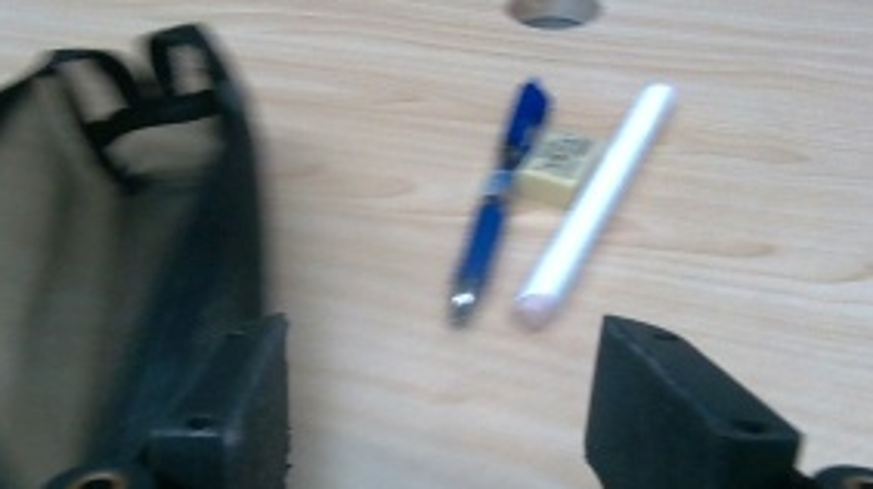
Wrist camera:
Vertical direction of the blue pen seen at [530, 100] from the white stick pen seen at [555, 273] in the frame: up
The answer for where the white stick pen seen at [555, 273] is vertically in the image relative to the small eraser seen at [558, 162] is down.
